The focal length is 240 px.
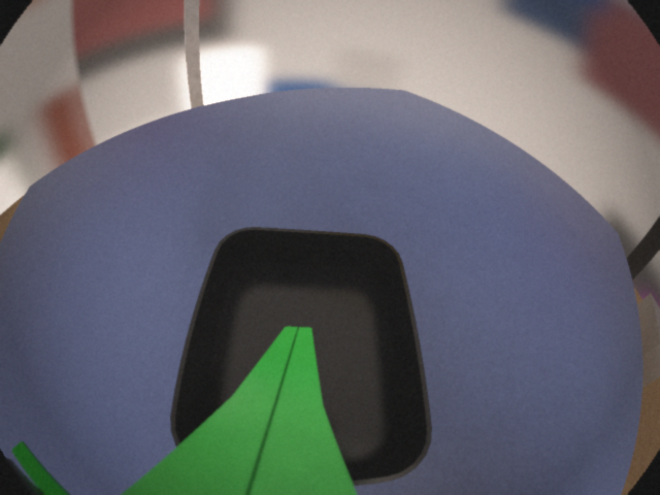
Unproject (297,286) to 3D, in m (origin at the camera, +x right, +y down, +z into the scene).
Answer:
(-0.024, 0.029, 0.176)

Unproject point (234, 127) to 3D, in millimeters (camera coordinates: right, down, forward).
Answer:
(-178, -224, 387)

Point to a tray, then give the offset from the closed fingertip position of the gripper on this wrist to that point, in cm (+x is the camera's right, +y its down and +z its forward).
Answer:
(347, 335), offset (2.8, 1.6, 3.4)

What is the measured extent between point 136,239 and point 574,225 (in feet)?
2.449

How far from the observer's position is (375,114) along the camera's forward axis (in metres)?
0.514

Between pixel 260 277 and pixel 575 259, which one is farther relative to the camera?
pixel 575 259

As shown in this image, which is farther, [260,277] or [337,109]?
[337,109]

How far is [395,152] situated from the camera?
1.204 feet

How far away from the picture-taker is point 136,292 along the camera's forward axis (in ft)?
0.501

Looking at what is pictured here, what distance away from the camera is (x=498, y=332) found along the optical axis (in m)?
0.163

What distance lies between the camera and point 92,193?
233 mm

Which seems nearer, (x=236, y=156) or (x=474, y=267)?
(x=474, y=267)

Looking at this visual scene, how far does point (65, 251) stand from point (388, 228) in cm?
38.2

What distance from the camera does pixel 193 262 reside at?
18.2 cm

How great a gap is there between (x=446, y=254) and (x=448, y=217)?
6.6 cm

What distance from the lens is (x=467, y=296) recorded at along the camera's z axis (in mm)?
187

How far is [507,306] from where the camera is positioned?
0.597 feet

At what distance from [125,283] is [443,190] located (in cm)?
38.6
